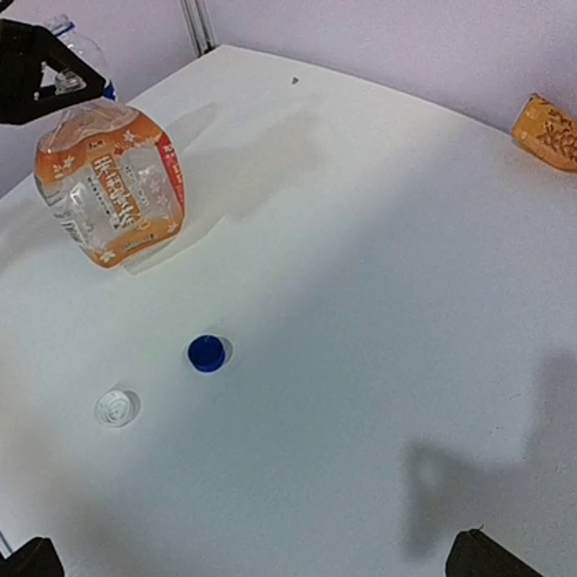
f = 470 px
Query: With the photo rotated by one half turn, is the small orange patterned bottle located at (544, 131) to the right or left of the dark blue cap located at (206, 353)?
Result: Left
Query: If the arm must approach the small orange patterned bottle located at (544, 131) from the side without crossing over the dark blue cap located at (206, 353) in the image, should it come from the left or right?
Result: Right
